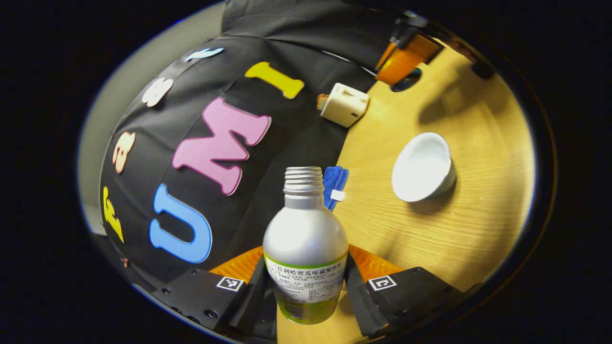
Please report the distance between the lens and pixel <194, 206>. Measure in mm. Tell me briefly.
Around 414 millimetres.

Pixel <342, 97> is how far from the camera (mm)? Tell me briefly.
It's 464 millimetres away.

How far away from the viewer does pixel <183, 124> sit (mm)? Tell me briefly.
Somewhere near 426 millimetres.

